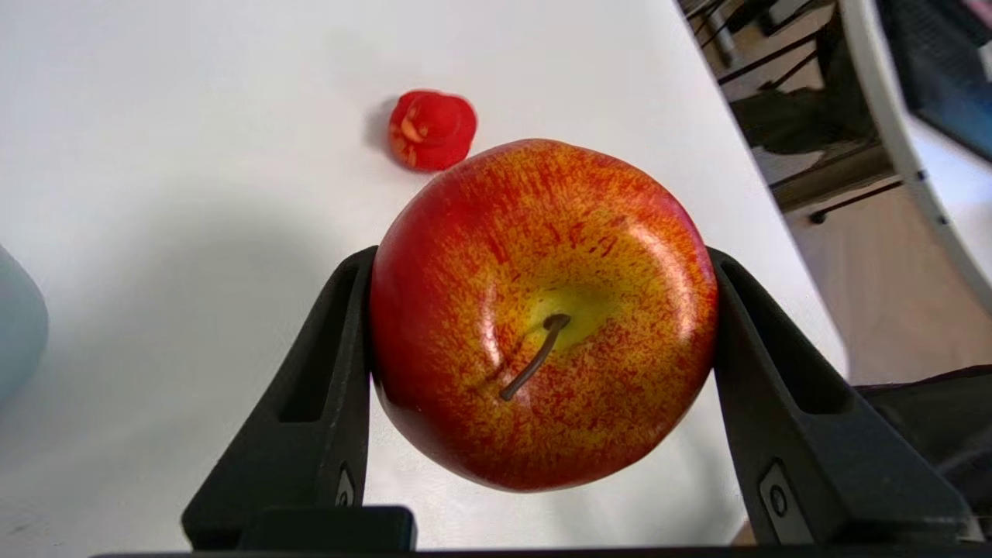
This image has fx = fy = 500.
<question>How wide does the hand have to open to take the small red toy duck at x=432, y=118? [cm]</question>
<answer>4.4cm</answer>
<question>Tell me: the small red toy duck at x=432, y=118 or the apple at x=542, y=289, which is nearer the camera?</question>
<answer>the apple</answer>
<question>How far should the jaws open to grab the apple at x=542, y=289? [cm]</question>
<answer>6.6cm</answer>
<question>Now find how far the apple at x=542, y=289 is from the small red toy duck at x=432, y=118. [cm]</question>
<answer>18.3cm</answer>
